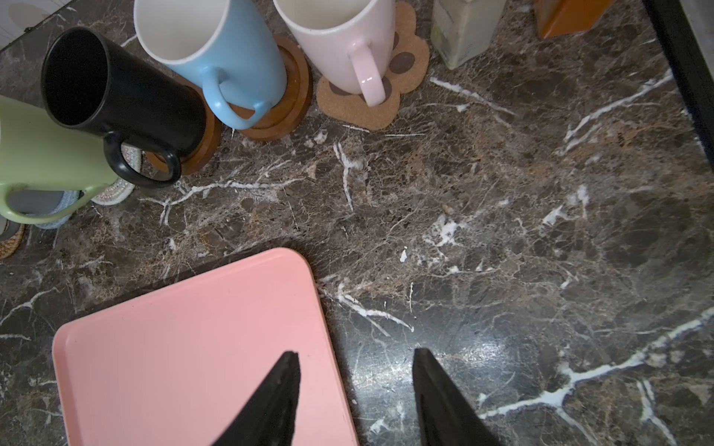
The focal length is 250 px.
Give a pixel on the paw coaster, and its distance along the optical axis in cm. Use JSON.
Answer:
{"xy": [409, 65], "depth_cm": 24.7}

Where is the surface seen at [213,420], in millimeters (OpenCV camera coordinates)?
(-164, 214, 287)

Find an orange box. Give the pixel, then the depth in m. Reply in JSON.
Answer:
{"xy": [568, 15], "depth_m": 0.199}

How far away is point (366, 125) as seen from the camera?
256mm

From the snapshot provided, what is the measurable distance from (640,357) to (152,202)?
1.711ft

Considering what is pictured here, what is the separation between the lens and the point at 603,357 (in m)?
0.21

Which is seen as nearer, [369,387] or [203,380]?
[369,387]

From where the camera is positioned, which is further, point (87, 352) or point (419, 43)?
point (87, 352)

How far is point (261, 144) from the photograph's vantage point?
0.29 m

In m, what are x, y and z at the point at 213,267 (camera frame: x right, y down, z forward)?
(-0.169, 0.050, 0.296)

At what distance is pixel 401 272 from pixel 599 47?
0.25 metres

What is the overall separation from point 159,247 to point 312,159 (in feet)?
0.74

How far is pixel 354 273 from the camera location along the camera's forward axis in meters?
0.26

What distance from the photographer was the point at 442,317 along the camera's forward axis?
239 millimetres

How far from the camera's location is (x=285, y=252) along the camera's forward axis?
0.864 ft

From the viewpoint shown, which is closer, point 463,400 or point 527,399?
point 463,400

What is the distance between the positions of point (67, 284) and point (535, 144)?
23.30 inches

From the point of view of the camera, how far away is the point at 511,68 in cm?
23.2

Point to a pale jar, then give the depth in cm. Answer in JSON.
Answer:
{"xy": [463, 30], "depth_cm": 19.2}

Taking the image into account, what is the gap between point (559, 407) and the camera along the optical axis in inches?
8.51
